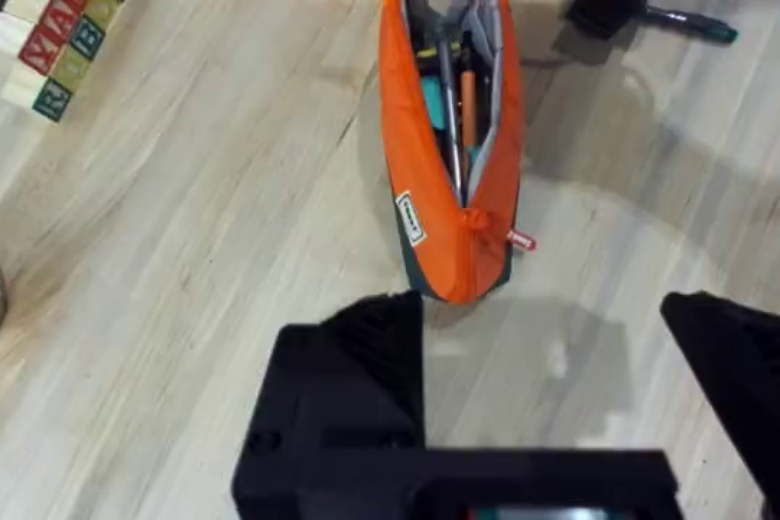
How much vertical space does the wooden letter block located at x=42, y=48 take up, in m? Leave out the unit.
0.054

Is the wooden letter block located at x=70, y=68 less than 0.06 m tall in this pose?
yes

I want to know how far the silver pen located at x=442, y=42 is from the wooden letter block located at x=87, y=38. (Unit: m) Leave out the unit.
0.299

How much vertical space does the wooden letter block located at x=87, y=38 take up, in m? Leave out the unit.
0.026

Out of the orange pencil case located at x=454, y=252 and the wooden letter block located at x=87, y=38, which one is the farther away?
wooden letter block

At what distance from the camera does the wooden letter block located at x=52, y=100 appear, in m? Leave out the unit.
0.431

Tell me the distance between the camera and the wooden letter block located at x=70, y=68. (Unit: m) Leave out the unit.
0.434

